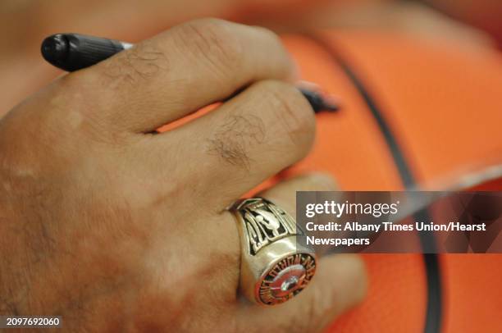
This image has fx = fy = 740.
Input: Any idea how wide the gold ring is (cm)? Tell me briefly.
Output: Around 2.3 centimetres, I'd say.
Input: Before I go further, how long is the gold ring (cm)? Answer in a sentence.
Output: It measures roughly 3.4 centimetres.
